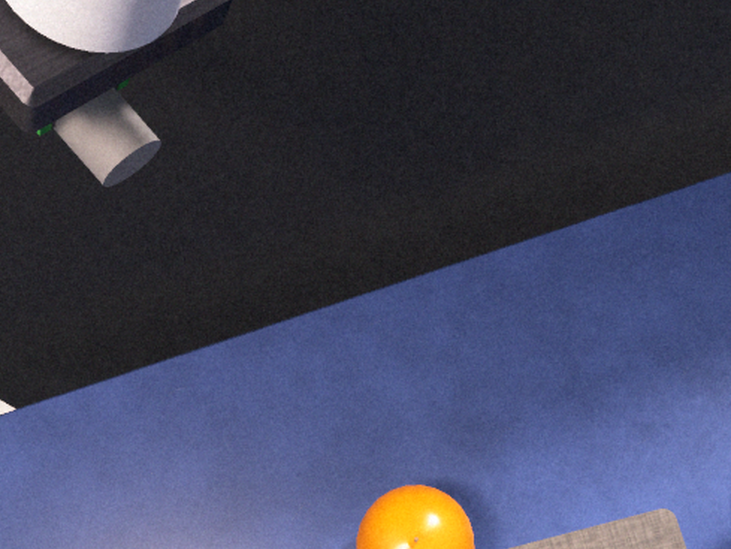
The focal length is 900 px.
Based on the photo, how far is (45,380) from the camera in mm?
847

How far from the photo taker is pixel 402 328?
735mm

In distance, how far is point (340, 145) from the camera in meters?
0.637

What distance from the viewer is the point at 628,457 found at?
68.9 centimetres

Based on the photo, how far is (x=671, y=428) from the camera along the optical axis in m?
0.696

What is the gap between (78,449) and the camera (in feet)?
2.329
